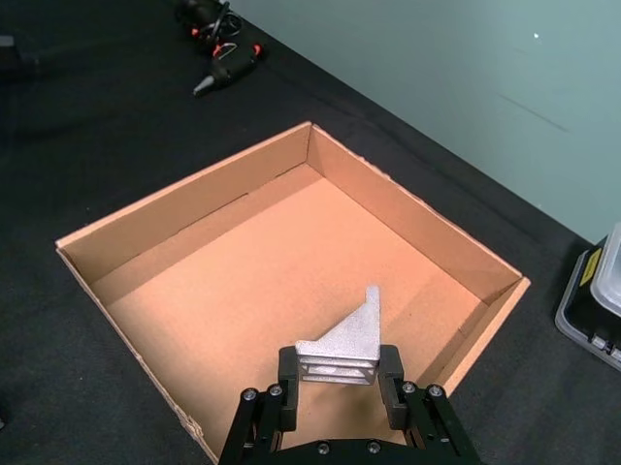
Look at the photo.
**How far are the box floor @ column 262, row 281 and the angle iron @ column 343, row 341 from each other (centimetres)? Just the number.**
10.9

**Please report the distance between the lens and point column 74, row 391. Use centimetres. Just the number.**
19.8

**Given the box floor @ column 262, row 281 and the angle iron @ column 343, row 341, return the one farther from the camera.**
box floor

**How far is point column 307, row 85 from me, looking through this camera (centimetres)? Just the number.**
42.1

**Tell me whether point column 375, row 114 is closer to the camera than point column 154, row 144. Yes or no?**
No.

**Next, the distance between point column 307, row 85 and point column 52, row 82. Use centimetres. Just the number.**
24.9

